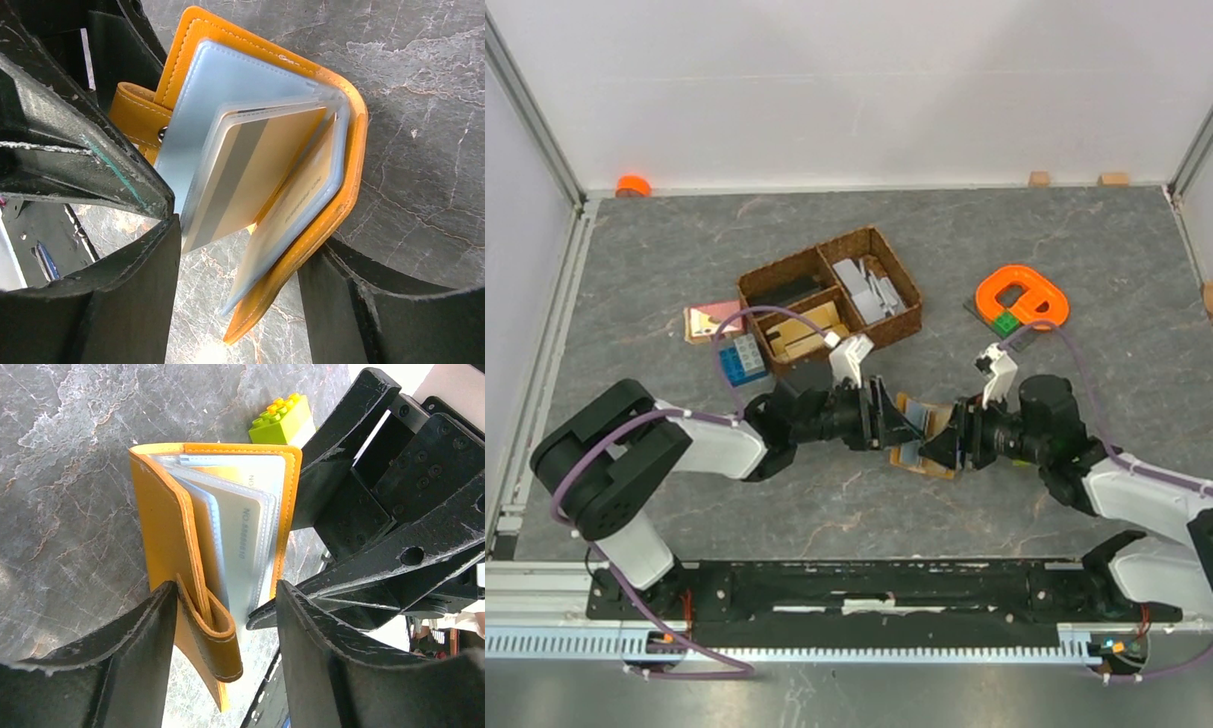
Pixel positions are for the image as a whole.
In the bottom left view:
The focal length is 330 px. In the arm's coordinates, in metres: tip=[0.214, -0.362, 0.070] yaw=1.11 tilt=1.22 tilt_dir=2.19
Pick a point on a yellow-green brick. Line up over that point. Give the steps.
Yellow-green brick: at (281, 420)
Where the gripper would land: (226, 587)
Offset right in the image ≈ 0.108 m
Offset up in the image ≈ 0.129 m
Image right, in the arm's axes = (cos(yaw), sin(yaw)) = (cos(1.11), sin(1.11)) = (0.445, 0.896)
Image up, in the arm's axes = (-sin(yaw), cos(yaw)) = (-0.896, 0.445)
Move = offset right × image right + offset up × image up = 0.108 × (0.445, 0.896) + 0.129 × (-0.896, 0.445) = (-0.068, 0.154) m
Target = tip + move = (0.214, -0.362) + (-0.068, 0.154) = (0.146, -0.208) m
Length of the move = √((-0.068)² + 0.154²) = 0.168 m
Lined up to begin with (within 0.02 m)? 0.168 ≥ 0.02, so no
